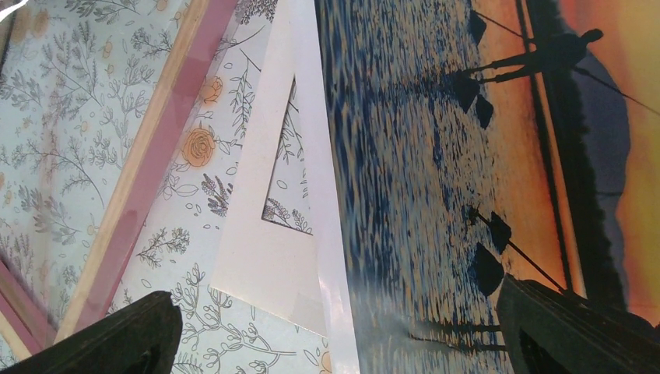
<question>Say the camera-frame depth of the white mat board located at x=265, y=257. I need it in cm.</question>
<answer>19.7</answer>
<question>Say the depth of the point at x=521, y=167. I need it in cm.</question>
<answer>14.6</answer>
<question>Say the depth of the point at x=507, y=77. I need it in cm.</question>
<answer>15.1</answer>
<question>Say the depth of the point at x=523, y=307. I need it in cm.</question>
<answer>8.4</answer>
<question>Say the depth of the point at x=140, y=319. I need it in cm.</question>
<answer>7.6</answer>
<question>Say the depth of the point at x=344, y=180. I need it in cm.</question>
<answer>17.8</answer>
